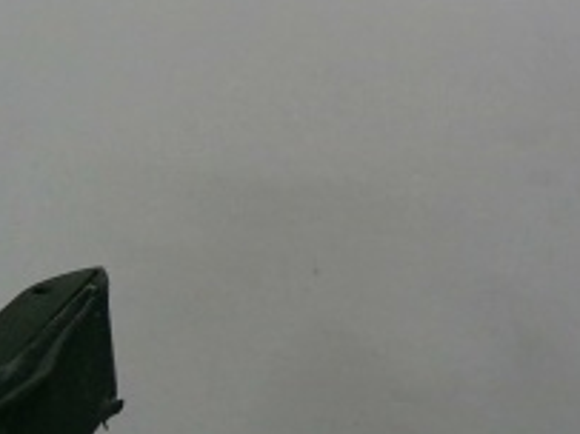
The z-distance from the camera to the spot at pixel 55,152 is 19.1 cm.
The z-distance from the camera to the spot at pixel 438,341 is 14.9 cm.
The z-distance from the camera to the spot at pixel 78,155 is 19.0 cm.
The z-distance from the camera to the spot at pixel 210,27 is 22.7 cm.
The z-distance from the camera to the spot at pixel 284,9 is 23.2 cm.
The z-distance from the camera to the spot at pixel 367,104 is 20.0 cm.
